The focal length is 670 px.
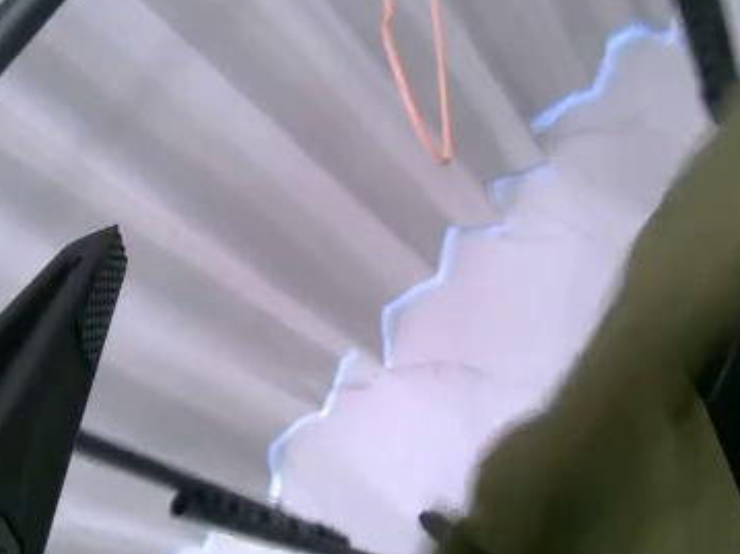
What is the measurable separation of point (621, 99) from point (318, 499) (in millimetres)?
1118

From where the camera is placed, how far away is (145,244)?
1165 millimetres

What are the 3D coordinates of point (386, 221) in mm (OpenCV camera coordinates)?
(36, -118, 1416)

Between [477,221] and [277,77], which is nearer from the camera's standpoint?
[277,77]

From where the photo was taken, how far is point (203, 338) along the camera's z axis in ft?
4.350

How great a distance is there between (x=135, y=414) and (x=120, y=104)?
629 millimetres

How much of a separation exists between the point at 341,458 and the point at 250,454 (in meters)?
0.225

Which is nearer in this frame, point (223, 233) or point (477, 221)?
point (223, 233)

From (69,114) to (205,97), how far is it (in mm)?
220

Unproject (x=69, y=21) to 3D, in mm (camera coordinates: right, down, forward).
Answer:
(-434, -370, 926)

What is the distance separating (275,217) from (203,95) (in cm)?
29.3

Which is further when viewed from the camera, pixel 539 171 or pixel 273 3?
pixel 539 171

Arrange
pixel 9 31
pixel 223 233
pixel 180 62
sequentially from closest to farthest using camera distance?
pixel 9 31, pixel 180 62, pixel 223 233

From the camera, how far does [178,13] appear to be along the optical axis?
1000 mm

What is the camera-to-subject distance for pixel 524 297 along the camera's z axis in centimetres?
141.4

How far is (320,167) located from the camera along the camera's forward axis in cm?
126.4

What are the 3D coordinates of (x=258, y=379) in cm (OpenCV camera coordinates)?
(-24.3, 22.7, 145.9)

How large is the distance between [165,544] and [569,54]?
4.809ft

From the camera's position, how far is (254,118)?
1148 mm

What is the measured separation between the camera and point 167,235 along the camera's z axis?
1168mm

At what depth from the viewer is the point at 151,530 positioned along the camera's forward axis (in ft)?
4.961

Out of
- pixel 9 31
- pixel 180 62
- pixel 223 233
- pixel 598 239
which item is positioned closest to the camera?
pixel 9 31

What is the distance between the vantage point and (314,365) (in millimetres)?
1531
